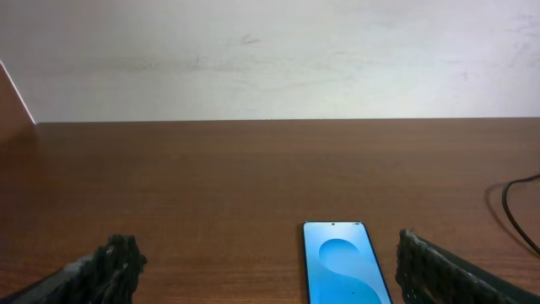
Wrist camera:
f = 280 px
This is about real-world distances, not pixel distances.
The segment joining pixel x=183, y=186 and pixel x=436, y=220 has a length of 351 mm.
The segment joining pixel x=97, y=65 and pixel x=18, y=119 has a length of 228 mm.
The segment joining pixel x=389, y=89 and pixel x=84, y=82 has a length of 661 mm.
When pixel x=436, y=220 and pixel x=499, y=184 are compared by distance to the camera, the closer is pixel x=436, y=220.
